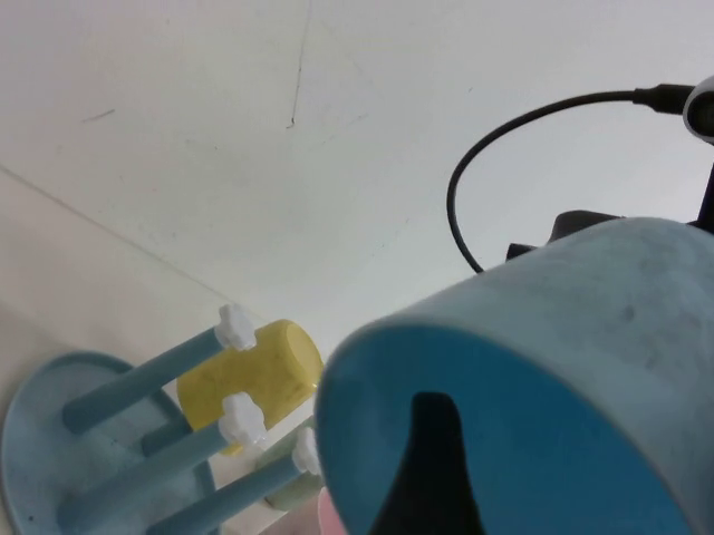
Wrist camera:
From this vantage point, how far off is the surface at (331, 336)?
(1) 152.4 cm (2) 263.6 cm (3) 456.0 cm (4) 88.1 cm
4
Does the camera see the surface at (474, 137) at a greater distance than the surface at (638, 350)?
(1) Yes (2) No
1
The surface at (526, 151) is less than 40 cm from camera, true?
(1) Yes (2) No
2
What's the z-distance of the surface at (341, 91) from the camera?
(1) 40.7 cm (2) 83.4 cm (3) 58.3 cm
3
